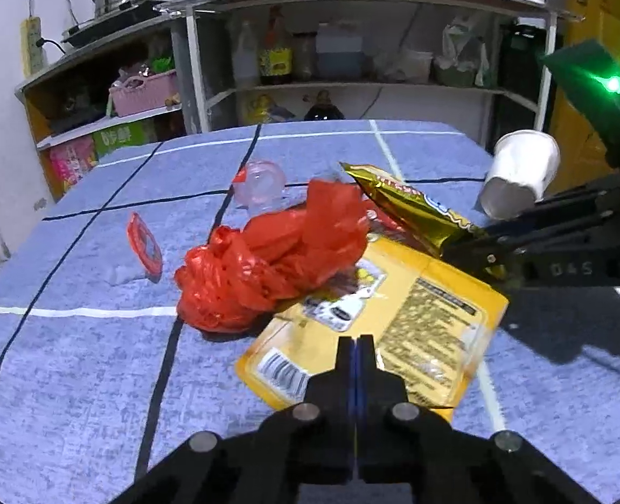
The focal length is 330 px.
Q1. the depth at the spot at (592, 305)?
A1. Close to 16.3 cm.

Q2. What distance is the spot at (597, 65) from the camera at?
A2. 7.3 cm.

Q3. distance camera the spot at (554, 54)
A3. Approximately 8.5 cm.

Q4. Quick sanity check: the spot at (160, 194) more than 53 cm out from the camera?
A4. no

